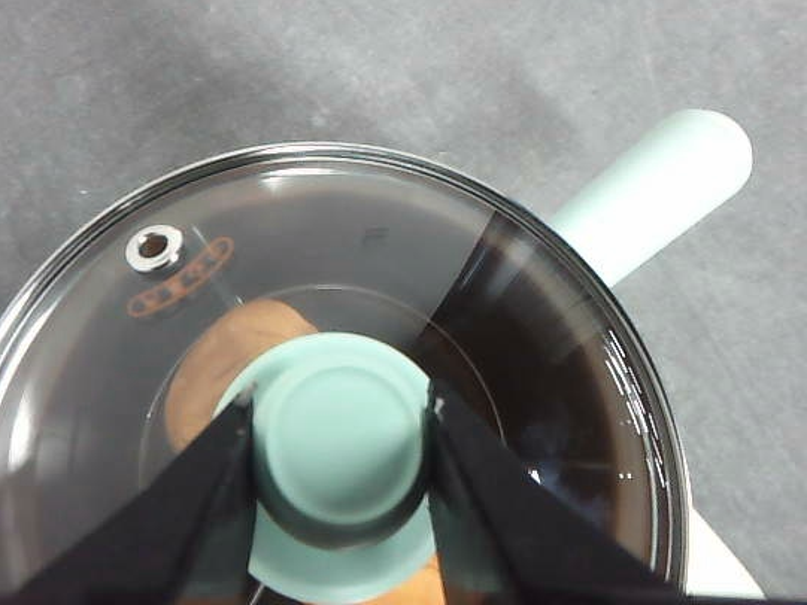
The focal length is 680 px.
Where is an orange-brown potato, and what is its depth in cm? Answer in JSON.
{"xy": [218, 359], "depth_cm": 15.9}
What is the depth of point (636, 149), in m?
0.213
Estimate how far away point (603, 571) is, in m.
0.070
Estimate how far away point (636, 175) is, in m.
0.204
